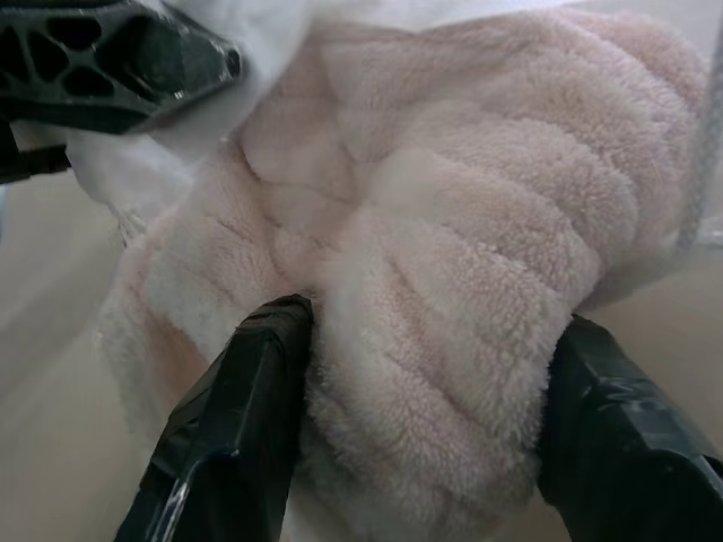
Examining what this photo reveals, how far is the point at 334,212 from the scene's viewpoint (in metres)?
0.10

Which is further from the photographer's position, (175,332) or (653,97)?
(175,332)

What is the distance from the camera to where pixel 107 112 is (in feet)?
0.28

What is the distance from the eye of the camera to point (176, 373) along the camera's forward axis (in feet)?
0.36

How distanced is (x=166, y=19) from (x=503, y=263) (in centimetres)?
6.9

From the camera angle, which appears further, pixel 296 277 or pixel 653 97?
pixel 296 277

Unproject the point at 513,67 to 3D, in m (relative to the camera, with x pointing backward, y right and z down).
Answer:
(-0.074, 0.026, -0.034)

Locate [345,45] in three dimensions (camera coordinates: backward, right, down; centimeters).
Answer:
(-9.2, -0.2, -4.7)

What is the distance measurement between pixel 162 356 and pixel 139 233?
32mm

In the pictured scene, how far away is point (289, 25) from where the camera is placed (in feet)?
0.27

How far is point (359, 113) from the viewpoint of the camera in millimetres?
95

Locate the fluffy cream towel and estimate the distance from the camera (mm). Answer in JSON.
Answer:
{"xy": [452, 260], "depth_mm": 67}

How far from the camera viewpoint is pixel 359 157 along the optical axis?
96 mm

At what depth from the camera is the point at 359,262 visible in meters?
0.08

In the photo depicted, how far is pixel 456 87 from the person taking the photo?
3.14 inches

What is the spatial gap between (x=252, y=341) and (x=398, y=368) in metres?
0.02

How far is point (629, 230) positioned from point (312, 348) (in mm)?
56
